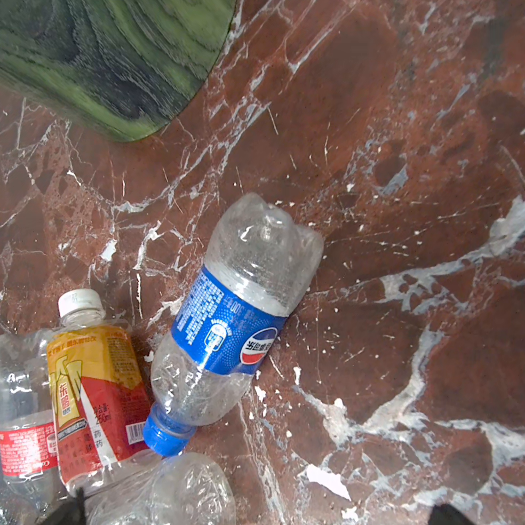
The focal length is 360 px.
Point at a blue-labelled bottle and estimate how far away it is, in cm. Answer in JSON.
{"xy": [262, 256], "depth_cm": 18.2}
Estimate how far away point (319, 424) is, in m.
0.214
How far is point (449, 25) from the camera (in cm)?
19.5
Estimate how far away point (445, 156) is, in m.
0.191
